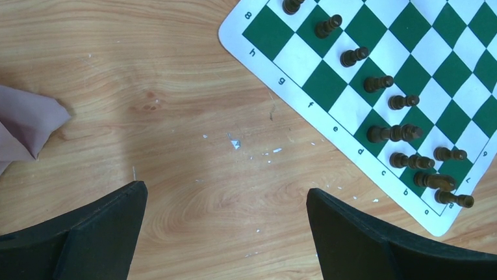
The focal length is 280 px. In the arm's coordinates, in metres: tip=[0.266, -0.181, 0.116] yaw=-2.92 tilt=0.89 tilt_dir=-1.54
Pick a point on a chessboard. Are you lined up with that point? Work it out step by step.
Chessboard: pixel (427, 36)
Going straight down, the gripper lands at: (198, 176)
Error right in the picture ≈ 0.243 m
Error up in the picture ≈ 0.152 m
Picture right, in the arm's axes = (cos(yaw), sin(yaw)) = (cos(-2.92), sin(-2.92)) = (-0.976, -0.220)
Picture up, in the arm's axes = (-sin(yaw), cos(yaw)) = (0.220, -0.976)
Move = error right × picture right + error up × picture up = 0.243 × (-0.976, -0.220) + 0.152 × (0.220, -0.976) = (-0.204, -0.202) m
New position = tip + move = (0.266, -0.181) + (-0.204, -0.202) = (0.062, -0.383) m
Length of the move = √((-0.204)² + (-0.202)²) = 0.287 m
Lined up (within 0.02 m)? 0.287 ≥ 0.02, so no
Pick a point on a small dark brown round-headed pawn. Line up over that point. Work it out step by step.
Small dark brown round-headed pawn: pixel (375, 83)
Going straight down, the gripper lands at: (198, 176)
Error right in the picture ≈ 0.170 m
Error up in the picture ≈ 0.093 m
Picture right, in the arm's axes = (cos(yaw), sin(yaw)) = (cos(-2.92), sin(-2.92)) = (-0.976, -0.220)
Picture up, in the arm's axes = (-sin(yaw), cos(yaw)) = (0.220, -0.976)
Move = error right × picture right + error up × picture up = 0.170 × (-0.976, -0.220) + 0.093 × (0.220, -0.976) = (-0.145, -0.128) m
New position = tip + move = (0.266, -0.181) + (-0.145, -0.128) = (0.121, -0.309) m
Length of the move = √((-0.145)² + (-0.128)²) = 0.193 m
Lined up already (within 0.02 m)? 0.193 ≥ 0.02, so no
